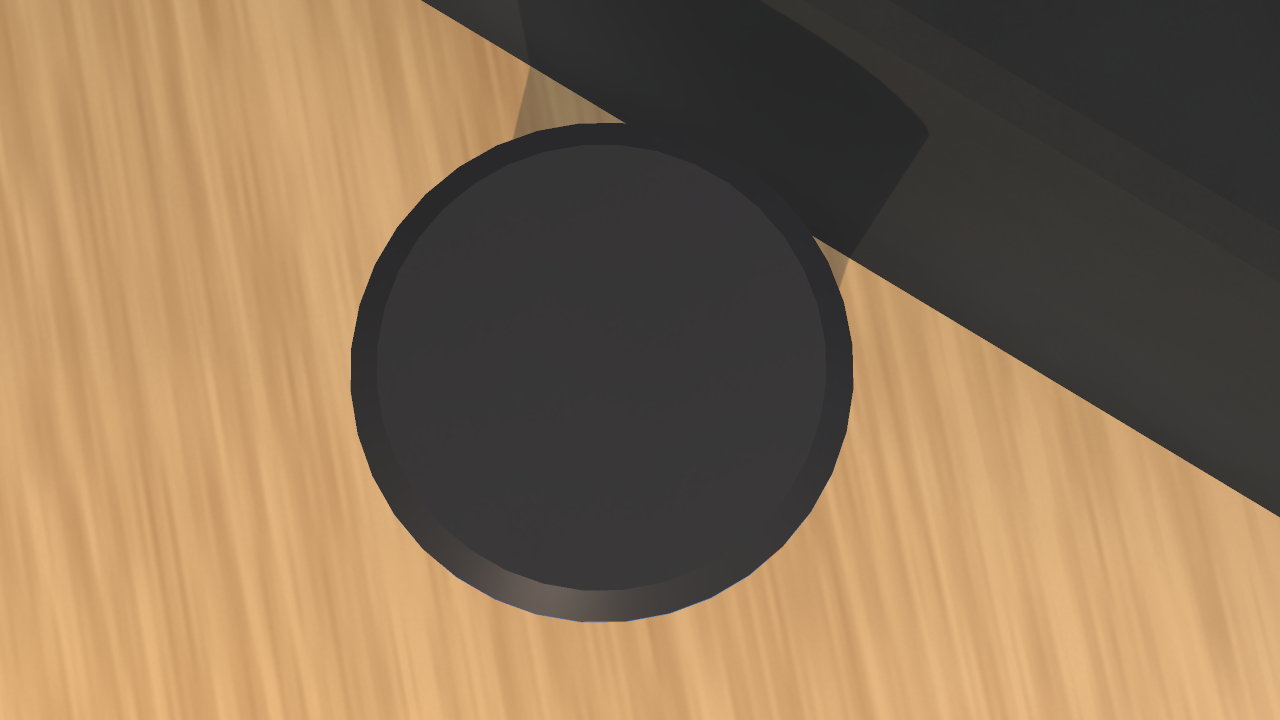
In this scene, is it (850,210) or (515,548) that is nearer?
(515,548)

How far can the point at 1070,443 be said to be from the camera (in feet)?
1.154

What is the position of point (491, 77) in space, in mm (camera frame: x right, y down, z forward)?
(-30, -57, 361)

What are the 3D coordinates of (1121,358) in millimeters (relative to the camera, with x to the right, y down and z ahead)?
(84, 0, 311)

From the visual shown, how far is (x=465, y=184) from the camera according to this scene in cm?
23.4

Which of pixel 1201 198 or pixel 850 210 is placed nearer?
pixel 1201 198

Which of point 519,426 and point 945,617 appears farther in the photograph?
point 945,617

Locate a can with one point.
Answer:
(602, 372)

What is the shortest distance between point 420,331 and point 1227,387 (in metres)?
0.138

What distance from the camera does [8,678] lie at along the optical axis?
345 mm

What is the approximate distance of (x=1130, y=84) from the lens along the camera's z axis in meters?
0.358

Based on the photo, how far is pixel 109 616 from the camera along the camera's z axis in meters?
0.347

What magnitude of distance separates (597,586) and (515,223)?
0.048m

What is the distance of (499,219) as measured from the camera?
233 millimetres

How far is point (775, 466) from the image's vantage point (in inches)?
9.01

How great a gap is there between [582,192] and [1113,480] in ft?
0.529

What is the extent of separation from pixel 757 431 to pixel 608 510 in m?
0.022

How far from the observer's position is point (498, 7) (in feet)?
1.093
